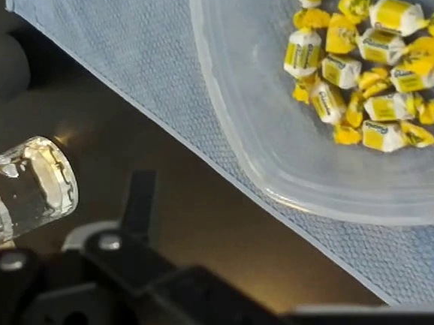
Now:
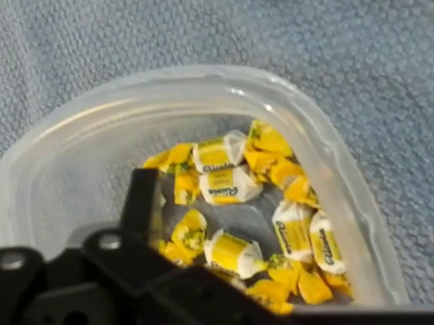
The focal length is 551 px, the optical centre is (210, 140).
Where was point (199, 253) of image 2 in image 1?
[363, 18]
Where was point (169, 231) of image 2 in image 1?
[334, 3]
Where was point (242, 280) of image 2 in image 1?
[403, 38]
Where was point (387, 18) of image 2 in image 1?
out of view
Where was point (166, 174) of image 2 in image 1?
out of view
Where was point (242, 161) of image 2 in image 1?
out of view
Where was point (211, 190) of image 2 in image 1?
out of view
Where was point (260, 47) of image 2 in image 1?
out of view
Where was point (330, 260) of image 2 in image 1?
out of view
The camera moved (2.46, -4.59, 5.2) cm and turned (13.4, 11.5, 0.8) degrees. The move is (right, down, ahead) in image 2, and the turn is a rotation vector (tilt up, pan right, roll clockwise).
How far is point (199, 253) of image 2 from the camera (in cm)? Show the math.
Match in image 1: (363, 18)
Lens distortion: small
Without the rotation = (363, 18) rotated by (-13.4, -11.5, -0.8) degrees = (245, 150)
Shift in y = 150 - 253 = -103 px
Pixels from centre = 150 - 140 = 10 px
Depth = (focal length × move down - pixels from centre × move ahead) / shift = (551 × (-4.59) - 10 × 5.2) / (-103) = (-2529.09 - 52) / (-103) = -2581.09 / (-103) = 25.1 cm
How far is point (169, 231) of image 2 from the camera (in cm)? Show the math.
Match in image 1: (334, 3)
Lens distortion: small
Without the rotation = (334, 3) rotated by (-13.4, -11.5, -0.8) degrees = (218, 136)
Shift in y = 136 - 231 = -95 px
Pixels from centre = 136 - 140 = -4 px
Depth = (focal length × move down - pixels from centre × move ahead) / shift = (551 × (-4.59) - (-4) × 5.2) / (-95) = (-2529.09 - (-20.8)) / (-95) = -2508.29 / (-95) = 26.4 cm
